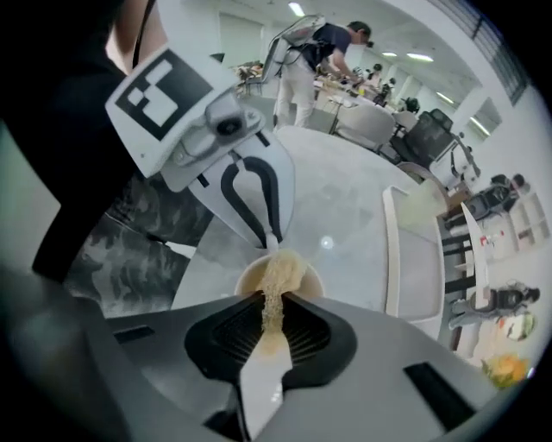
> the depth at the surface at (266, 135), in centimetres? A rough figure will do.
10 centimetres
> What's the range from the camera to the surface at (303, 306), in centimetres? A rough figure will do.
8 centimetres
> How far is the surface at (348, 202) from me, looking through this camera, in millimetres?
266 millimetres
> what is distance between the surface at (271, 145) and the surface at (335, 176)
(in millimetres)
246 millimetres
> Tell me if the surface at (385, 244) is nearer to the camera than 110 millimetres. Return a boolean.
false
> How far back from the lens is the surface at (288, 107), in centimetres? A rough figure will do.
100 centimetres
